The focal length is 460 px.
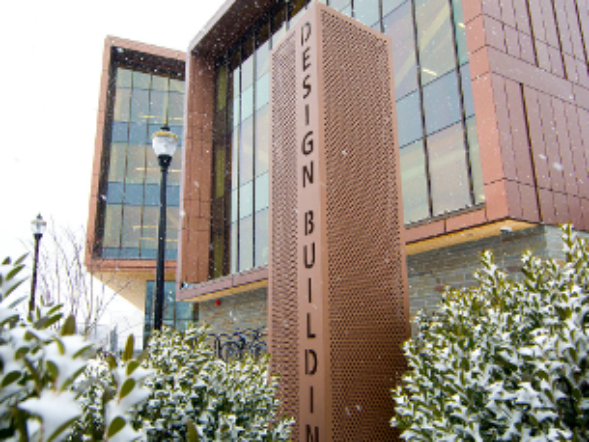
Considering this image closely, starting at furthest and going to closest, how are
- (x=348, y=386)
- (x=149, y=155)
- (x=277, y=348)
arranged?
1. (x=149, y=155)
2. (x=277, y=348)
3. (x=348, y=386)

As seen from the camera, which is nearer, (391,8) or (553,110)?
(553,110)

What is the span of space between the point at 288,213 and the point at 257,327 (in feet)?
29.5

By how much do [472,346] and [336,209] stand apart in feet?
7.55

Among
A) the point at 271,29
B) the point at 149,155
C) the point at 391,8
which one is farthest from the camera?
the point at 149,155

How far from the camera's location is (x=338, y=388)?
13.3ft

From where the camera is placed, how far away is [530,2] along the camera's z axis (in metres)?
10.1

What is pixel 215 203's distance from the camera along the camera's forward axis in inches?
692

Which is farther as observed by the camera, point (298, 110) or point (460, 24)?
point (460, 24)

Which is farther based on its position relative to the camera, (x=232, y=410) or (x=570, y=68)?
(x=570, y=68)

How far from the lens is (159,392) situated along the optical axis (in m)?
3.16

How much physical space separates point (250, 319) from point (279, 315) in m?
9.40

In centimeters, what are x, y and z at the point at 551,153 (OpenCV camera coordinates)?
(503, -128, 900)

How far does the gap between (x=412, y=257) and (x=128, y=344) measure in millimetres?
9046

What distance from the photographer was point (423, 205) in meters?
10.1

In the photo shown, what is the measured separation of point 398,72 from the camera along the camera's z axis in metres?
11.3

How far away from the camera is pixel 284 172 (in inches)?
213

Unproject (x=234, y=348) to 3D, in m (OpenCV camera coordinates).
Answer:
(-1.52, 3.32, 11.74)

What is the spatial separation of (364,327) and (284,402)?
1.12 m

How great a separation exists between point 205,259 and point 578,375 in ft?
51.3

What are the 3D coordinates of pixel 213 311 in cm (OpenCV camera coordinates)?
(-280, 324, 1611)

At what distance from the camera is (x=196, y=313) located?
17.3 m

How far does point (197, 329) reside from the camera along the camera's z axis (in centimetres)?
412
